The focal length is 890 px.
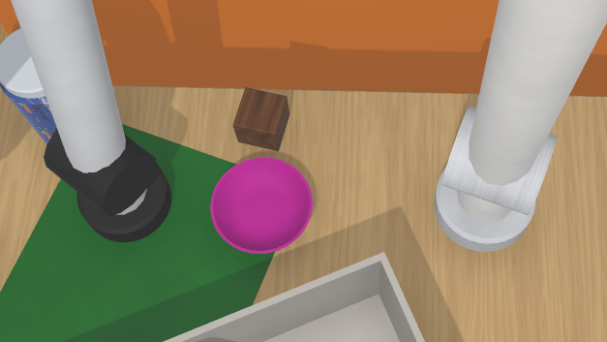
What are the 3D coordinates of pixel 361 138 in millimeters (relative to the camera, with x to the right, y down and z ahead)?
(63, -36, 959)

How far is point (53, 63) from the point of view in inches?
26.37

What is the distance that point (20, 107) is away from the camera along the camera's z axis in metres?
0.870

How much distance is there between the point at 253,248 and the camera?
0.901 meters

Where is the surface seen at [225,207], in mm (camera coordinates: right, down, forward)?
(-81, 38, 927)

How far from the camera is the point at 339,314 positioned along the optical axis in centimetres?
88.4

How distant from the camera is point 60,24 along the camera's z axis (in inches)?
24.92

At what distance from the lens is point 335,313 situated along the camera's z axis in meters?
0.885

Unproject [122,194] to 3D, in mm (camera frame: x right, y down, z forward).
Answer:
(-169, 22, 835)

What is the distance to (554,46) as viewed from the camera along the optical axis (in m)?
0.460

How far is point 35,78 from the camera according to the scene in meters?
0.844

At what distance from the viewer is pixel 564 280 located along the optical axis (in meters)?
0.886
